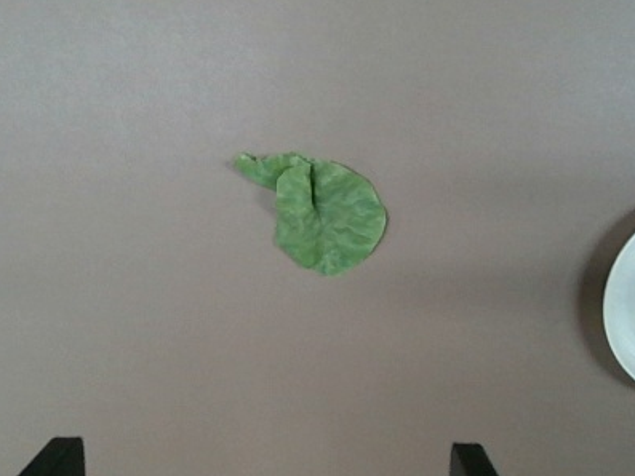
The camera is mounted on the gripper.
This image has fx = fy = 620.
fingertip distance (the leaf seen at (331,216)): 41.5cm.
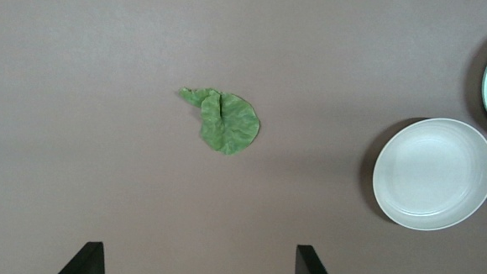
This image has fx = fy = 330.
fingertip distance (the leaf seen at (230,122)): 40.6cm.
